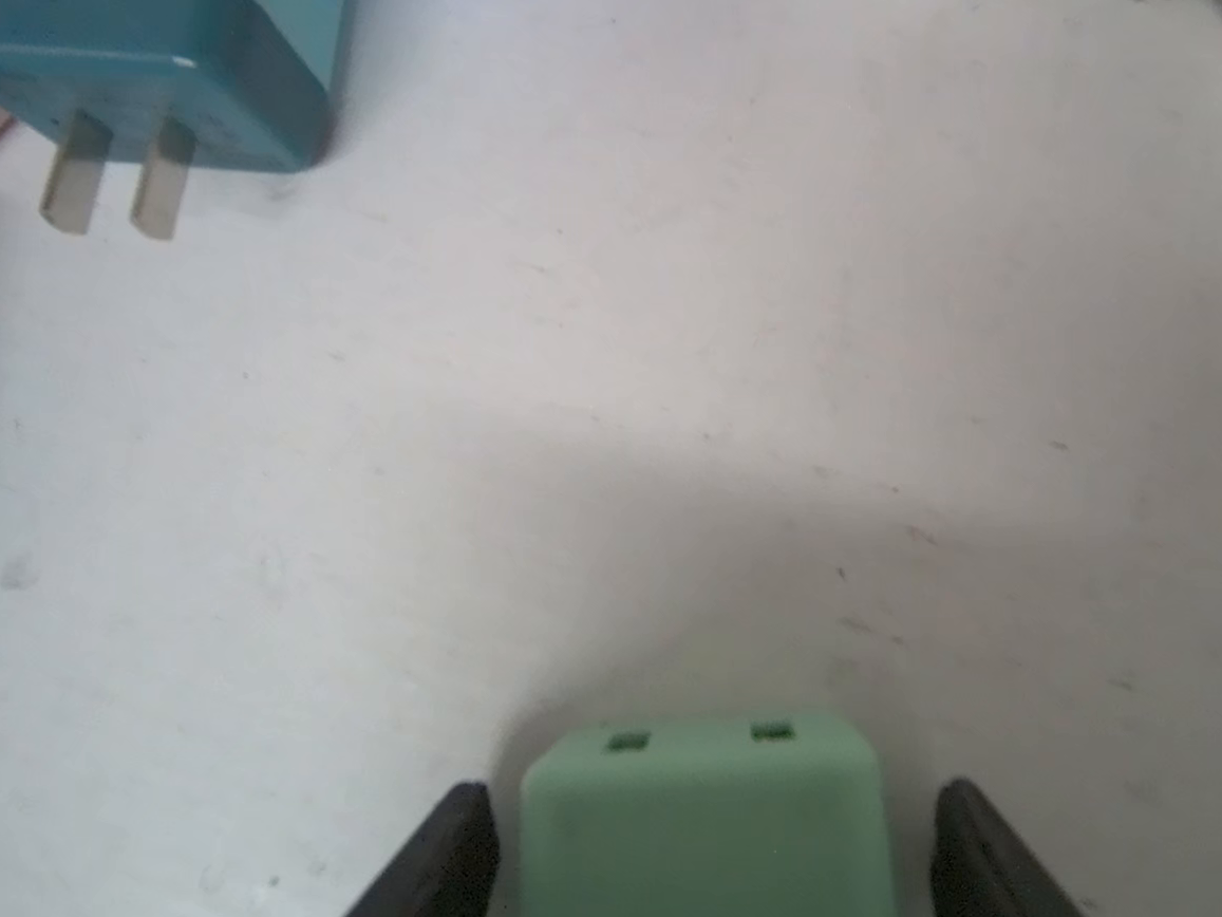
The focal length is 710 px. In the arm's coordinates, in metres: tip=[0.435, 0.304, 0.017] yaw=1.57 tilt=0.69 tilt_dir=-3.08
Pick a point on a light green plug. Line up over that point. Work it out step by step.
Light green plug: pixel (708, 885)
Going straight down, the gripper lands at: (706, 817)
Error right in the picture ~ 0.001 m
Error up in the picture ~ -0.002 m
Picture right, in the arm's axes = (cos(yaw), sin(yaw)) = (cos(1.57), sin(1.57)) = (0.001, 1.000)
Picture up, in the arm's axes = (-sin(yaw), cos(yaw)) = (-1.000, 0.001)
Move = error right * picture right + error up * picture up = 0.001 * (0.001, 1.000) + (-0.002) * (-1.000, 0.001) = (0.002, 0.001) m
New position = tip + move = (0.435, 0.304) + (0.002, 0.001) = (0.437, 0.305) m
Length of the move = sqrt(0.002**2 + 0.001**2) = 0.002 m
Already lined up (within 0.02 m)? 0.002 < 0.02, so yes
